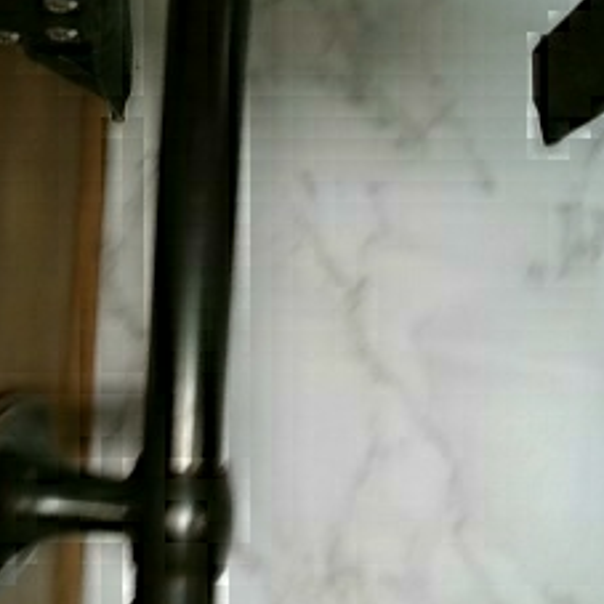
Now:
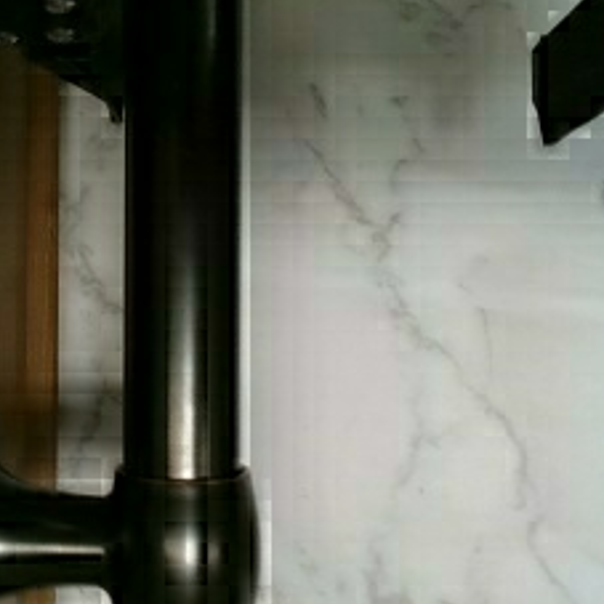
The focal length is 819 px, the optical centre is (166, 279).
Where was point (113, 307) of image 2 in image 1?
[137, 334]
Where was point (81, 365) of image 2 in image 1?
[111, 379]
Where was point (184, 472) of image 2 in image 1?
[182, 457]
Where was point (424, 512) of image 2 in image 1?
[374, 509]
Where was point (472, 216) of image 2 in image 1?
[424, 281]
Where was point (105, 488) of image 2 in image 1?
[125, 473]
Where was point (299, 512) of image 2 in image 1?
[277, 503]
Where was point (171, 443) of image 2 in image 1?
[174, 435]
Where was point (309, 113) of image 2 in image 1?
[301, 195]
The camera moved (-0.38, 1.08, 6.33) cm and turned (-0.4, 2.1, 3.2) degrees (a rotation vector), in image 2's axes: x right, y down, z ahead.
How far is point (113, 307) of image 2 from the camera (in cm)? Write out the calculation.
In image 1: (137, 334)
Lens distortion: small
Without the rotation = (137, 334) rotated by (0.4, -2.1, -3.2) degrees = (110, 331)
Parallax in y = 331 − 307 = 24 px
Pixels from centre = 331 − 279 = 52 px
Depth = (focal length × move down − pixels from centre × move ahead) / parallax = (819 × 1.08 − 52 × 6.33) / 24 = (884.52 − 329.16) / 24 = 555.36 / 24 = 23.1 cm
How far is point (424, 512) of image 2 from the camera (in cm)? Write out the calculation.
In image 1: (374, 509)
Lens distortion: small
Without the rotation = (374, 509) rotated by (0.4, -2.1, -3.2) degrees = (354, 490)
Parallax in x = 354 − 424 = -70 px
Pixels from centre = 354 − 166 = 188 px
Depth = (focal length × move right − pixels from centre × move ahead) / parallax = (819 × (-0.38) − 188 × 6.33) / (-70) = (-311.22 − 1190.04) / (-70) = -1501.26 / (-70) = 21.4 cm
